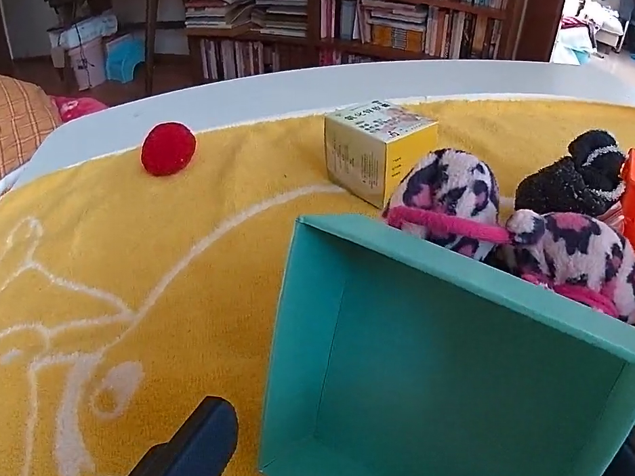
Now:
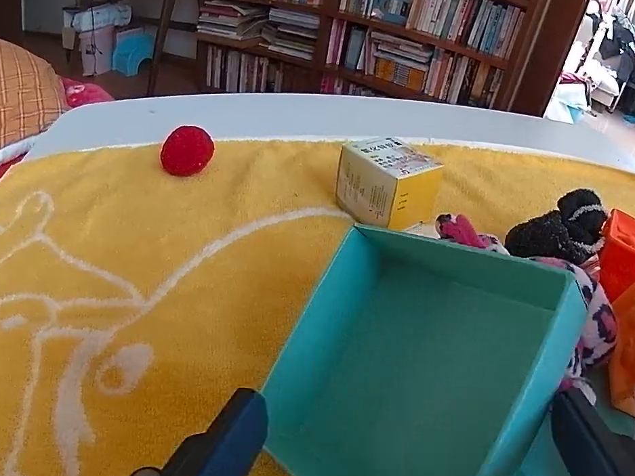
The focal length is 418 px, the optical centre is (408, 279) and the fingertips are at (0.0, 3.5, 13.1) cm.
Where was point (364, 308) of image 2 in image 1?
[342, 299]
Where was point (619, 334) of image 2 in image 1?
out of view
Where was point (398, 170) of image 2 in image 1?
[386, 134]
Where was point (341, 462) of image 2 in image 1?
out of view
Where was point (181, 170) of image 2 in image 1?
[164, 170]
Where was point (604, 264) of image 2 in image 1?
[628, 212]
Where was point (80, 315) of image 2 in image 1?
[72, 339]
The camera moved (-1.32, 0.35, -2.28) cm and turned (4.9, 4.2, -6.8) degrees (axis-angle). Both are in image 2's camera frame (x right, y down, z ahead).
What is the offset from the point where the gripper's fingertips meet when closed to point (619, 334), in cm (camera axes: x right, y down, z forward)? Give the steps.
Same point in image 1: out of view, so can't triangulate
Depth ~ 16.7 cm
Right of the camera ~ 9.4 cm
Down from the camera ~ 2.4 cm
From the fingertips = (right, down, depth) - fingertips = (9.4, 2.4, 16.7) - (0.0, 3.5, 13.1) = (9.4, -1.1, 3.6) cm
Between the fingers? no
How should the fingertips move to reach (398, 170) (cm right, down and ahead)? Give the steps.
Same point in image 1: (386, 134)
Lens distortion: small
With the camera's turn undone = (386, 134) rotated by (-4.9, -4.2, 6.8) degrees = (371, 169)
Shift in x = 371 - 398 = -27 px
Pixels from centre = 371 - 408 = -37 px
Depth = (focal length * move right - pixels from centre * move ahead) / shift = (418 * (-1.32) - (-37) * (-2.28)) / (-27) = (-551.76 - 84.36) / (-27) = -636.12 / (-27) = 23.6 cm
Right of the camera ~ -0.6 cm
Down from the camera ~ -6.3 cm
From the fingertips = (right, down, depth) - fingertips = (-0.6, -6.3, 23.6) - (0.0, 3.5, 13.1) = (-0.6, -9.8, 10.5) cm
Between the fingers? no
